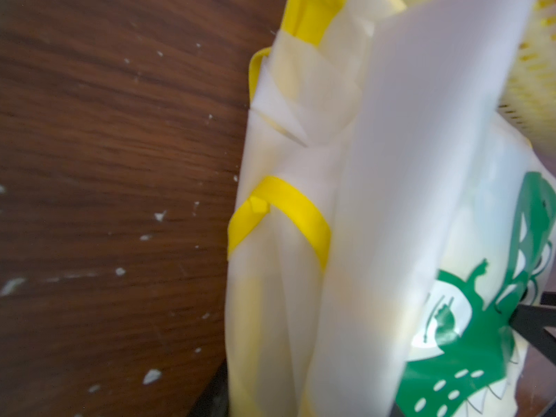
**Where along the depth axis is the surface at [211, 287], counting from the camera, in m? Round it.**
Around 0.09 metres.

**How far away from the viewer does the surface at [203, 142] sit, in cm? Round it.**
Around 9 centimetres.

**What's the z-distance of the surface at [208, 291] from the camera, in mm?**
Around 91 millimetres.

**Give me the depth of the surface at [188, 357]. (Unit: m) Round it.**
Around 0.09 metres.

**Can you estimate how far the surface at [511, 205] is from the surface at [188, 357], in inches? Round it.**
Around 7 inches.

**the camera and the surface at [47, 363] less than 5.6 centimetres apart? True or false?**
False.

